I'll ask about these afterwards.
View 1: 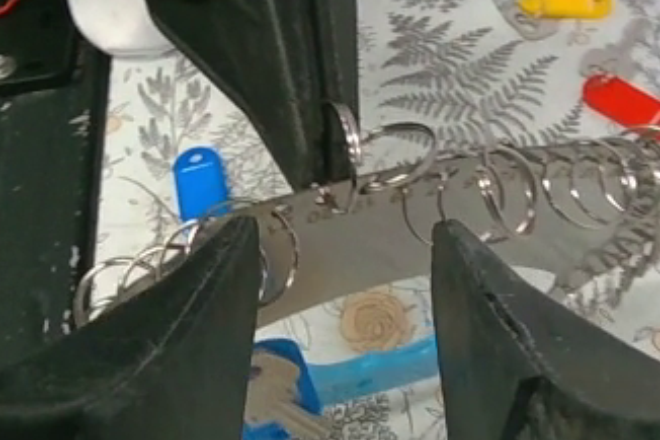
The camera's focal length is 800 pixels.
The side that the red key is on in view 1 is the right.
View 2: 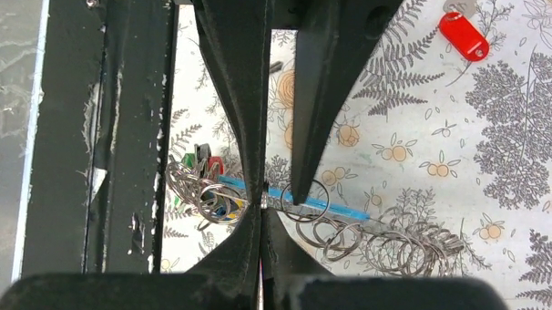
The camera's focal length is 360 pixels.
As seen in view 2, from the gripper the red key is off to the right.
